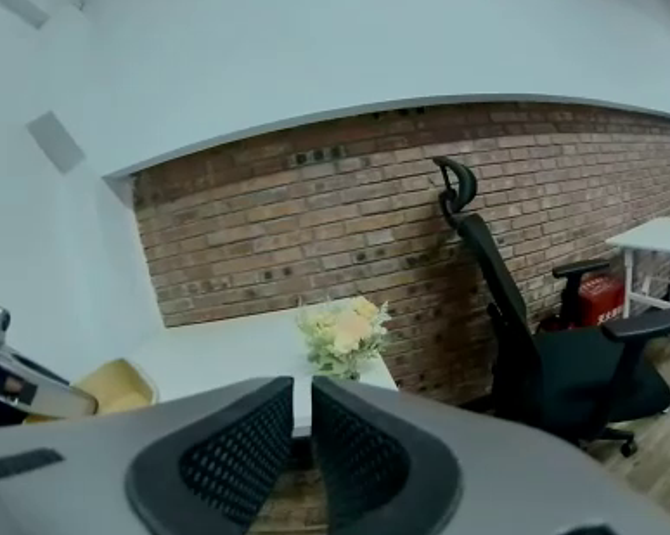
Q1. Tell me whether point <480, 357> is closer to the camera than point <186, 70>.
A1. No.

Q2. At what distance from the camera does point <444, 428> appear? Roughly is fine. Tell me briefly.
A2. That's 0.07 meters.

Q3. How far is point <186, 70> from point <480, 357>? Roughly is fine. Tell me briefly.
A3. It's about 1.68 meters.

